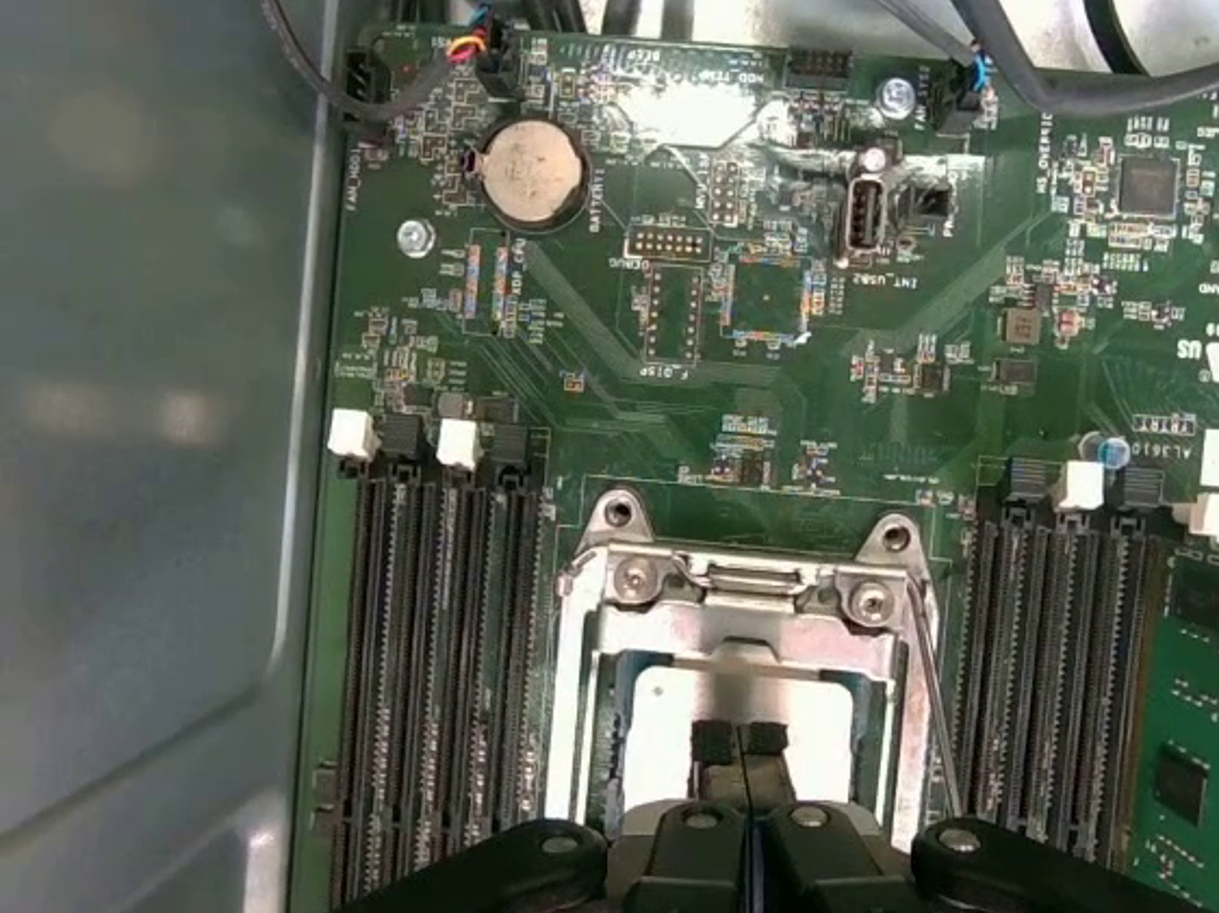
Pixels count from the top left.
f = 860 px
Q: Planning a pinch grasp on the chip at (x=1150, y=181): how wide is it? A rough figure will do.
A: 1 centimetre
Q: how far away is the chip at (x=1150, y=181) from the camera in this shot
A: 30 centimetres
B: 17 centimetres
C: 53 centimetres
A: B
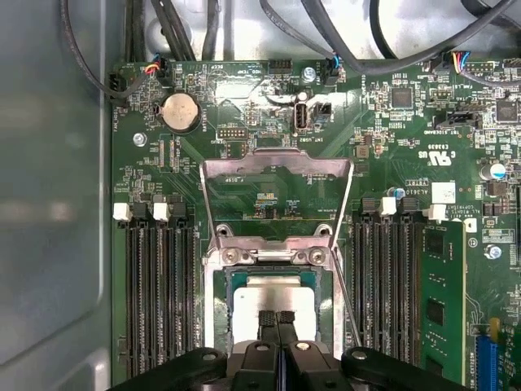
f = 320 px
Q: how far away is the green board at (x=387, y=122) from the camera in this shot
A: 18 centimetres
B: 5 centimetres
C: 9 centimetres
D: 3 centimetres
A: A
